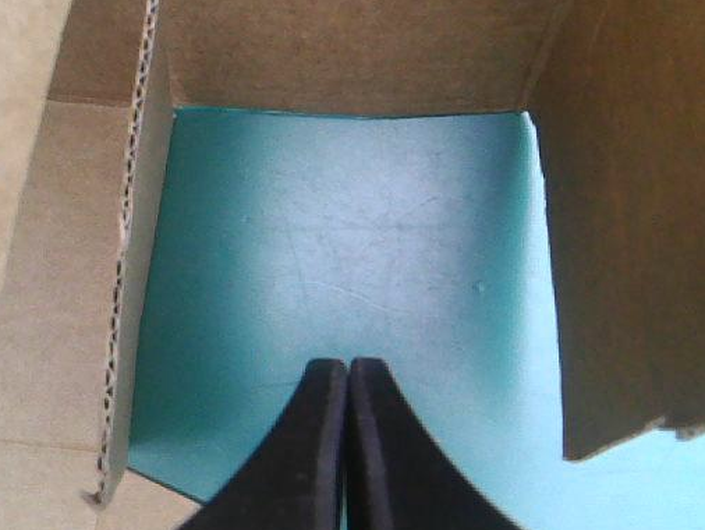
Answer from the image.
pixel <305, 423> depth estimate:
9.5 cm
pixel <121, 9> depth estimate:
16.1 cm
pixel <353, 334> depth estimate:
19.5 cm
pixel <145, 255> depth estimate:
18.1 cm
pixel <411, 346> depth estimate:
19.4 cm
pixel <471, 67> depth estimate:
18.2 cm
